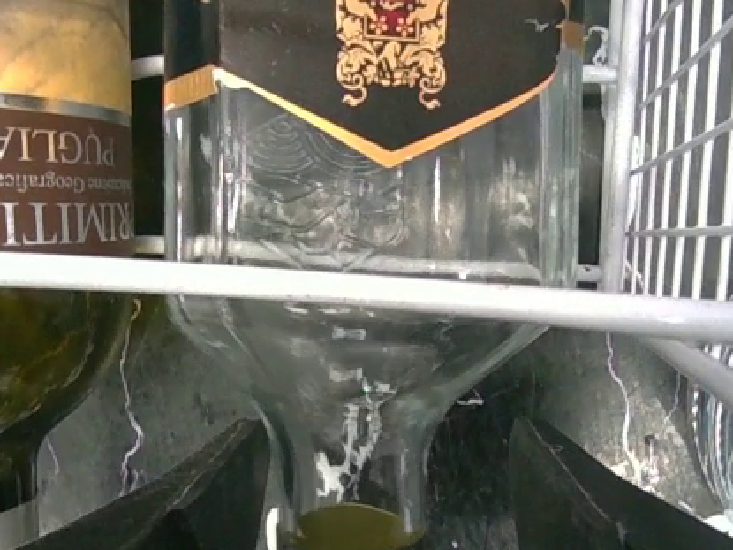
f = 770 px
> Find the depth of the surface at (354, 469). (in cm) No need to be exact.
approximately 14 centimetres
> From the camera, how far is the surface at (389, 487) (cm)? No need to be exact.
approximately 14 centimetres
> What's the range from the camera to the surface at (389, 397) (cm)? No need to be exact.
approximately 13 centimetres
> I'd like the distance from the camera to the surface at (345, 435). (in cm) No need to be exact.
approximately 13 centimetres
